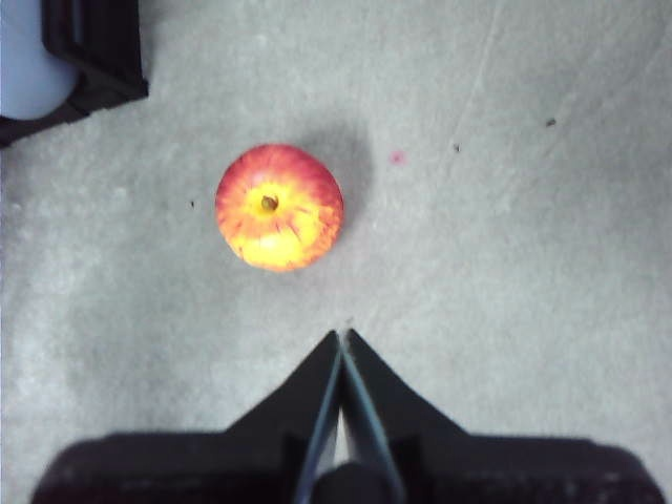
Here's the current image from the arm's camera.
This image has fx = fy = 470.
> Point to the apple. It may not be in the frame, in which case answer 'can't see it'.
278,207
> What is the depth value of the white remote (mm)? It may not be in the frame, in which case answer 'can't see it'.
can't see it
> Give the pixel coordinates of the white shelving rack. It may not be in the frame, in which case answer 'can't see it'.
can't see it
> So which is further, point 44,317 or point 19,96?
Point 44,317, it's more distant.
